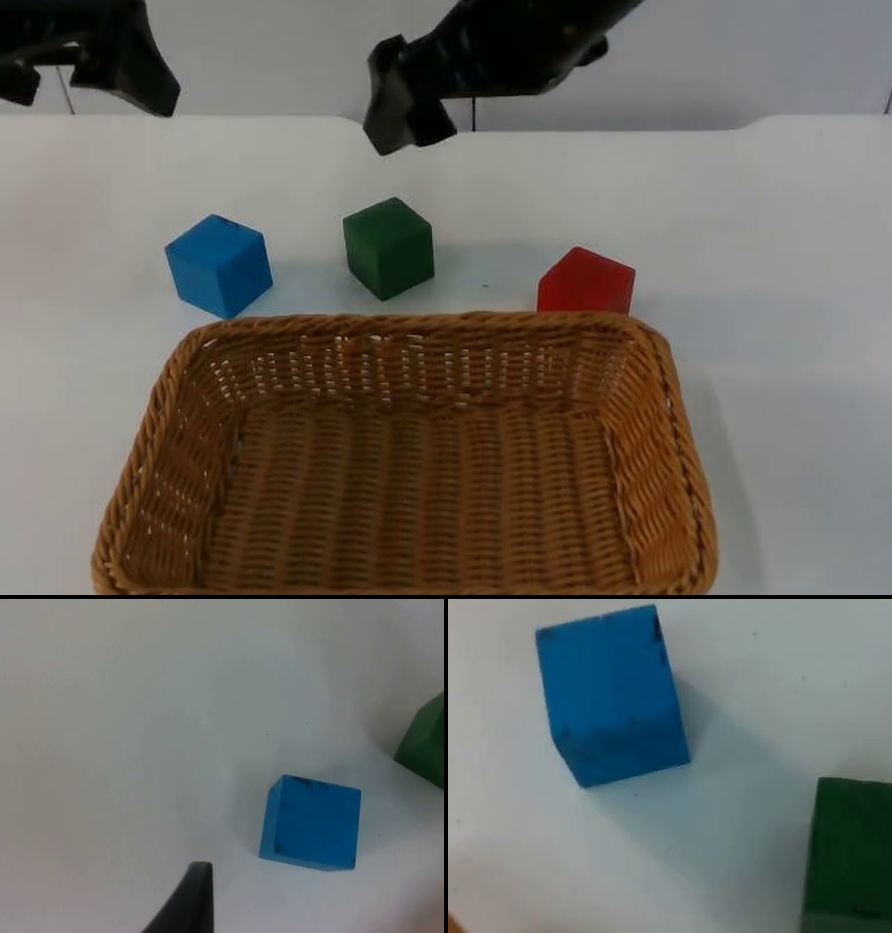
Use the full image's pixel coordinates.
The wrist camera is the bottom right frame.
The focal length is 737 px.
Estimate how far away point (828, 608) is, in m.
0.344
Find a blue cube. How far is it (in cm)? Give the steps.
Location: (613, 696)
Edges: (592, 618), (628, 778)
Size in the image = √((628 − 592)² + (778 − 618)²) = 164 px
Actual size ≈ 6.5 cm
Depth = focal length × actual size / size in the image = 737 × 6.5 / 164 = 29.2 cm
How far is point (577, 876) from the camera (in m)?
0.297
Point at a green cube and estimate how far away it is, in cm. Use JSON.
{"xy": [879, 864], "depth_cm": 24.5}
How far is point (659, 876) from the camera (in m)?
0.296
